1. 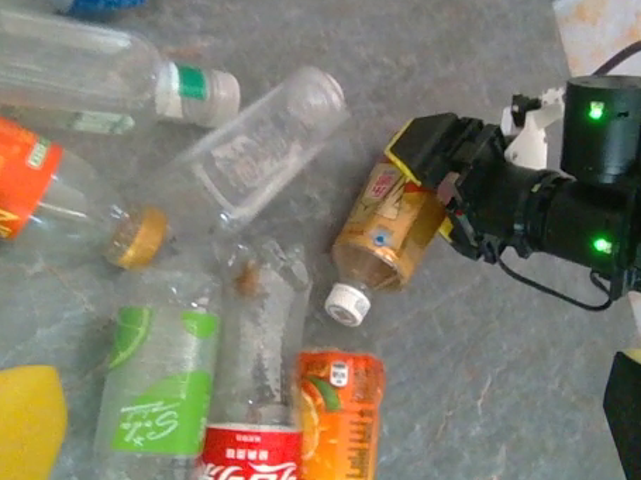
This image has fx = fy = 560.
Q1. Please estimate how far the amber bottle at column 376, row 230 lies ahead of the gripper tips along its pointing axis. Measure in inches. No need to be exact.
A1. 11in

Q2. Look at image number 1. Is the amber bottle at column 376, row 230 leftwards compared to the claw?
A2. no

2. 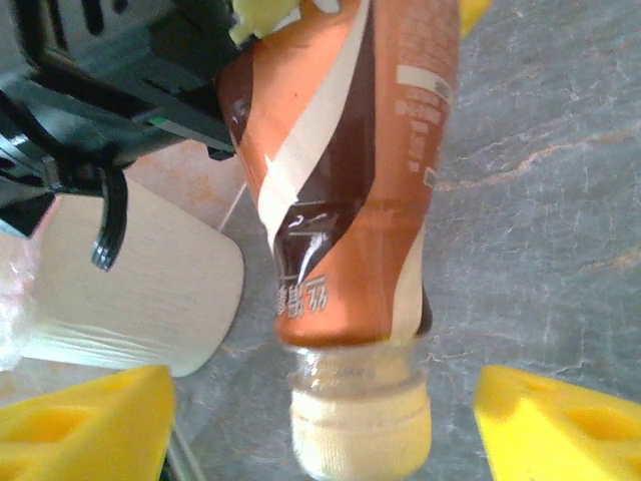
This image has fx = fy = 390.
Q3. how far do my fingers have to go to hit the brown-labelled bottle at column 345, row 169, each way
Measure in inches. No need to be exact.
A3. 0in to the right, then 2in up, then 0in forward

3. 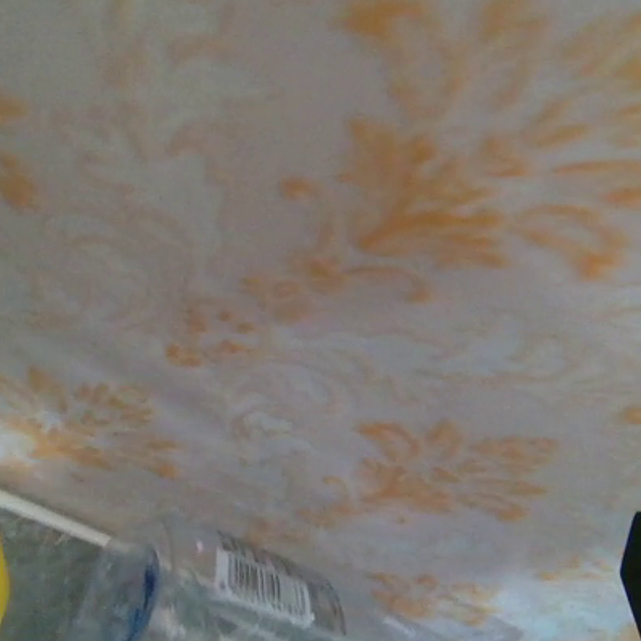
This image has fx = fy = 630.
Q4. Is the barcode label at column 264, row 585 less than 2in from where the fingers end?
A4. no

